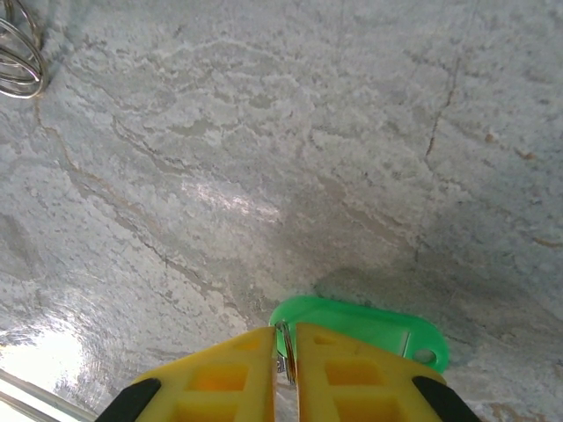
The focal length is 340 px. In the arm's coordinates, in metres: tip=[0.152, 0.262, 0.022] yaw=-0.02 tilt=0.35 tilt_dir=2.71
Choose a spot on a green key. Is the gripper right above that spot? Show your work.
Green key: at (364, 327)
Going straight down, the gripper lands at: (288, 338)
Error right in the picture: about 0.020 m
Error up in the picture: about 0.006 m
Picture right, in the arm's axes = (cos(yaw), sin(yaw)) = (cos(-0.02), sin(-0.02)) = (1.000, -0.020)
Picture up, in the arm's axes = (-sin(yaw), cos(yaw)) = (0.020, 1.000)
Move = error right * picture right + error up * picture up = 0.020 * (1.000, -0.020) + 0.006 * (0.020, 1.000) = (0.020, 0.006) m
Target = tip + move = (0.152, 0.262) + (0.020, 0.006) = (0.172, 0.268) m
Length of the move = sqrt(0.020^2 + 0.006^2) = 0.021 m
Lined up (within 0.02 m)? 0.021 >= 0.02, so no
